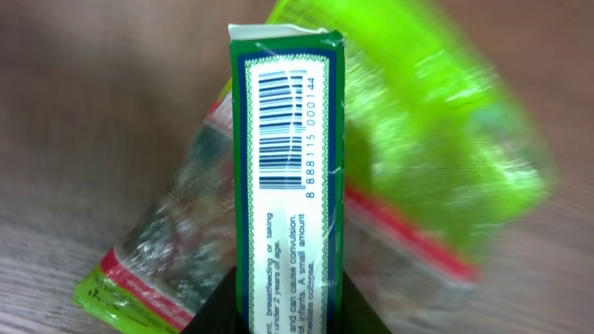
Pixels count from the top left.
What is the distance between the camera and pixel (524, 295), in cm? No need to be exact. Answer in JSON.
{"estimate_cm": 16}
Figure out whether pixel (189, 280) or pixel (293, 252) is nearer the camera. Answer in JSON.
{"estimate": "pixel (293, 252)"}
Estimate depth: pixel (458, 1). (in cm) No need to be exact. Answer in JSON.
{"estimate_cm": 16}
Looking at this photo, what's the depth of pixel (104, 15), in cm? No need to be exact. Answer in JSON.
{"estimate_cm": 14}
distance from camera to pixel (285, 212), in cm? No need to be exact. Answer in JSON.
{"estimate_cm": 7}
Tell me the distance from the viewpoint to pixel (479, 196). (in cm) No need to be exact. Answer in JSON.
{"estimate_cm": 14}
